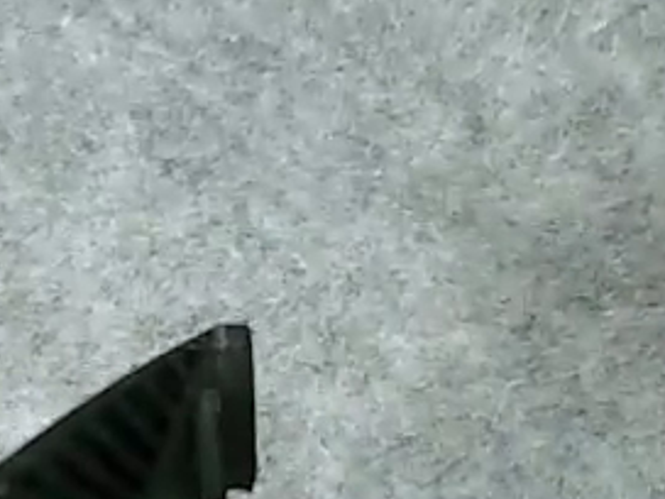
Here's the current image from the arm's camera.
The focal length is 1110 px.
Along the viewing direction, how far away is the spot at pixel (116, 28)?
17.0 centimeters
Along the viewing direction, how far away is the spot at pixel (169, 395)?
11.9 centimeters
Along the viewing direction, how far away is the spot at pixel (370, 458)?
19.4 centimeters
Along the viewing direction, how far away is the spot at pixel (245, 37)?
17.1 centimeters
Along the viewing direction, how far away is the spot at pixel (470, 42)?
17.2 centimeters
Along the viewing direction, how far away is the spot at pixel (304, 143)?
17.7 centimeters
